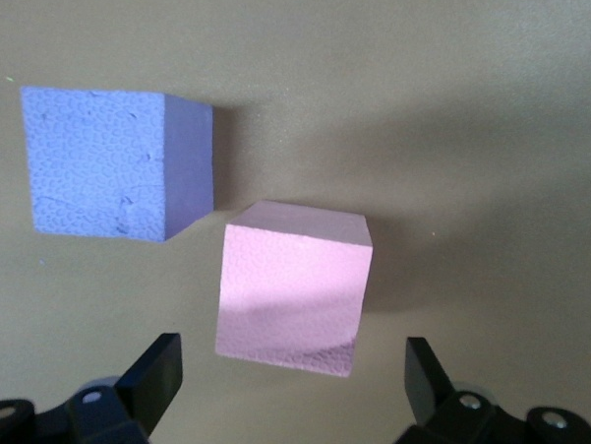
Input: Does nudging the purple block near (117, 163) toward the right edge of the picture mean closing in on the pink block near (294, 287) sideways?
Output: Yes
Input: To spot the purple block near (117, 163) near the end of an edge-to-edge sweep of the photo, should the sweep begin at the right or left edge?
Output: Right
